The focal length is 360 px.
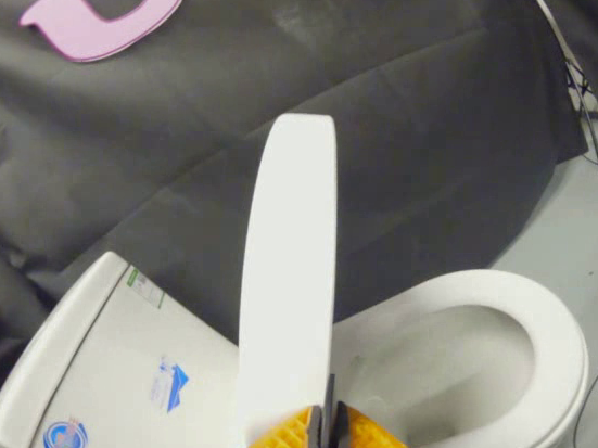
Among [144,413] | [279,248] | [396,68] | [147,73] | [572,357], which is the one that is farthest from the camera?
[396,68]

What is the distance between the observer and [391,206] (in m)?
0.757

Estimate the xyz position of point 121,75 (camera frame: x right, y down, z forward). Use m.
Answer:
(-0.333, -0.330, 0.551)

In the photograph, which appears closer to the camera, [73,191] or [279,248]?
[279,248]

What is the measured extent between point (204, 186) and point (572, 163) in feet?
4.161

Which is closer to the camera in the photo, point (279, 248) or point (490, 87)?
point (279, 248)

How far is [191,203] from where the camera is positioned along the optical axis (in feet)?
2.181

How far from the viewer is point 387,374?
0.442m

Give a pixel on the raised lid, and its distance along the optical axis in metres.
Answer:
(288,272), 0.132 metres

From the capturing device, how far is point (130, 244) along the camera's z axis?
0.654 metres

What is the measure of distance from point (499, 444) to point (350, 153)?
620mm

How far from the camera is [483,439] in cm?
24.5

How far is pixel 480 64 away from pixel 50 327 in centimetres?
96.3

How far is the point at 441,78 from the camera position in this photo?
682 millimetres

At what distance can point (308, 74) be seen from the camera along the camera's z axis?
2.068 feet

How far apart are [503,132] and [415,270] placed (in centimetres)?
46.8

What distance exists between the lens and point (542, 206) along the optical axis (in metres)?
0.966

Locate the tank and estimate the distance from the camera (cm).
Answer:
(107, 381), 30.4 cm

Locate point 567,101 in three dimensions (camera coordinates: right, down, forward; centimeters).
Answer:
(85.1, -51.5, 86.4)
